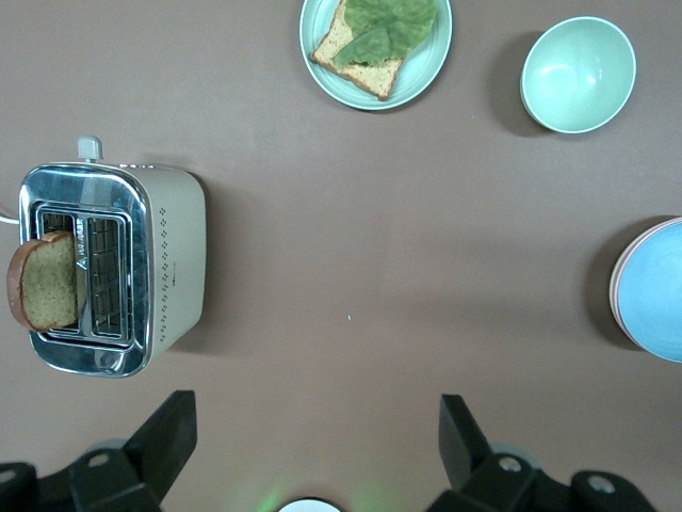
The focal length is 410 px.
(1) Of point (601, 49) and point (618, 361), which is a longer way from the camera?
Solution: point (618, 361)
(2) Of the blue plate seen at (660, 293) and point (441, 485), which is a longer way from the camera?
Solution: point (441, 485)
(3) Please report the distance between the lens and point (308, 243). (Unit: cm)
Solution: 62.2 cm
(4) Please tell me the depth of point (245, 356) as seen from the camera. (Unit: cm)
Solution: 66.4 cm
